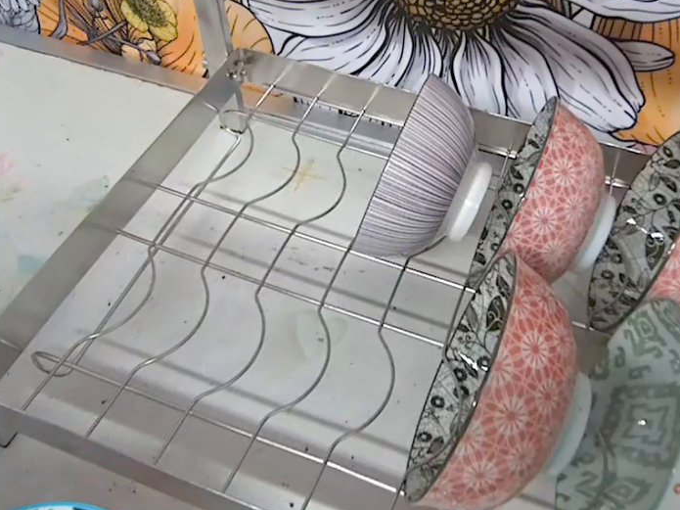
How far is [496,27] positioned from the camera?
0.47 meters

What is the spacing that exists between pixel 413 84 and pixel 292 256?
17.5 cm

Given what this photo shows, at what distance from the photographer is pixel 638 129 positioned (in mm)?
475

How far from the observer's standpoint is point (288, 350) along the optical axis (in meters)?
0.42

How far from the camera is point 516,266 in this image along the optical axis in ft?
0.92

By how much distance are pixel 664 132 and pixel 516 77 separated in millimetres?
120

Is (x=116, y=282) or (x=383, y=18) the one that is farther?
(x=383, y=18)

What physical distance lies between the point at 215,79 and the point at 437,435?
0.934 ft

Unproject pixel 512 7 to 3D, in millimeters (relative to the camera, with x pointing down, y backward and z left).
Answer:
(-166, -448, -125)

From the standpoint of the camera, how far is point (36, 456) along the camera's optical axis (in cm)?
39.3

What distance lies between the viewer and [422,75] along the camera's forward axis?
20.65 inches

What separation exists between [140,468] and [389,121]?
0.27 metres

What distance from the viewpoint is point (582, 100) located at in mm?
477

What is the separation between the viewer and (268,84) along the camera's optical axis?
0.52 m

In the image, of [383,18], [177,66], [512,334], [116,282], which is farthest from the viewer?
[177,66]

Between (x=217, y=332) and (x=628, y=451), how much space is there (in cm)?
26.1

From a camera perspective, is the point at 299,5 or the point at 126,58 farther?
the point at 126,58

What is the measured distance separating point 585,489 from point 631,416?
0.124ft

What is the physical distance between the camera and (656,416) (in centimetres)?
25.1

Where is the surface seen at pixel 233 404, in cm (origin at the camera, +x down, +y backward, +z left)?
(8.0, -40.4, 5.9)

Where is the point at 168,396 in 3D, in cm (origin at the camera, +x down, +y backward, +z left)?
(7.6, -40.9, 9.6)

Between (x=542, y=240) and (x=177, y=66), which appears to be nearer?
(x=542, y=240)

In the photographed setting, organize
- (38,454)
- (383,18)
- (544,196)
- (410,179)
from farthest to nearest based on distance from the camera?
(383,18) → (38,454) → (410,179) → (544,196)
